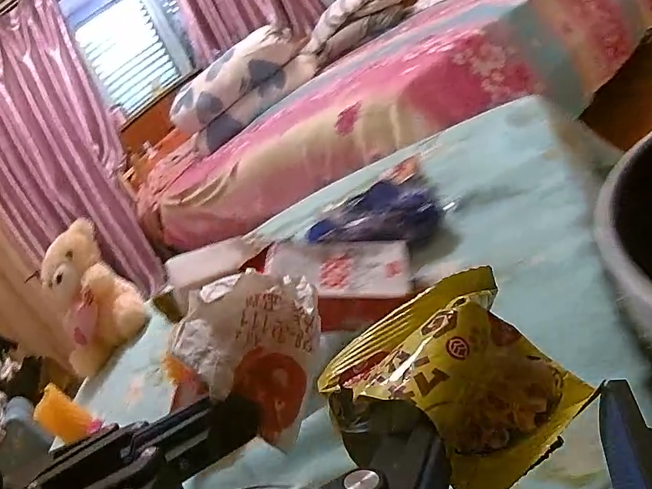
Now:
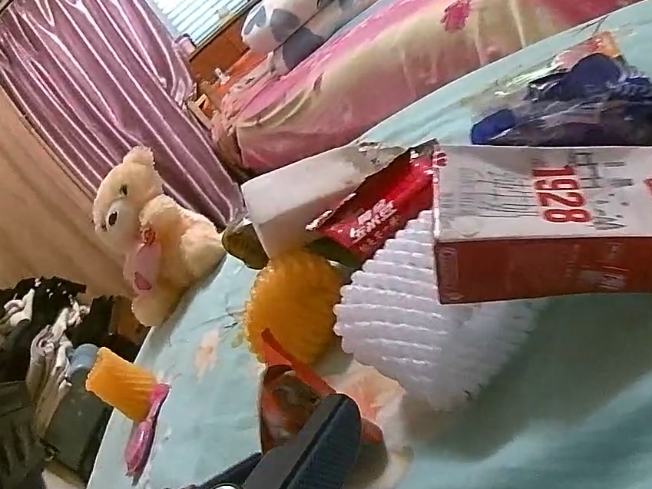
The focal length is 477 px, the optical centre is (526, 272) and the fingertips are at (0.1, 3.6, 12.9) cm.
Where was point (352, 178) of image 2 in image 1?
[237, 262]
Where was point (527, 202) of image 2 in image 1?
[315, 277]
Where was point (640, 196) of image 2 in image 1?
[380, 273]
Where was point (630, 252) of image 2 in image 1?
[365, 306]
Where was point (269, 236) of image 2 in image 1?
[182, 299]
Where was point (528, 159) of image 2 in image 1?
[323, 252]
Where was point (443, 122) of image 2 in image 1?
[306, 221]
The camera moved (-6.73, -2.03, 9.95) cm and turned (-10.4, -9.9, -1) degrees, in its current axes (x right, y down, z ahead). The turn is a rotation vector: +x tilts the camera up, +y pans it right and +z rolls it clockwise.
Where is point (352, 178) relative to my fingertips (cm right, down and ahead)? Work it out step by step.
In image 1: (237, 262)
Lens distortion: too large to triangulate
Depth by eye ≈ 21.7 cm
Right of the camera ≈ -8.4 cm
Down from the camera ≈ -4.6 cm
From the fingertips = (right, down, depth) - fingertips = (-8.4, -4.6, 21.7) - (0.1, 3.6, 12.9) = (-8.5, -8.2, 8.8) cm
Is that point where the fingertips would close? no
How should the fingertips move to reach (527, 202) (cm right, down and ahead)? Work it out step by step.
In image 1: (315, 277)
Lens distortion: too large to triangulate
Depth by eye ≈ 13.7 cm
Right of the camera = (x - centre x) * depth / focal length = (527 - 526) * 13.7 / 477 = 0.0 cm
Down from the camera = (y - centre y) * depth / focal length = (202 - 272) * 13.7 / 477 = -2.0 cm
From the fingertips = (right, down, depth) - fingertips = (0.0, -2.0, 13.7) - (0.1, 3.6, 12.9) = (-0.1, -5.6, 0.8) cm
Is that point where the fingertips would close? no
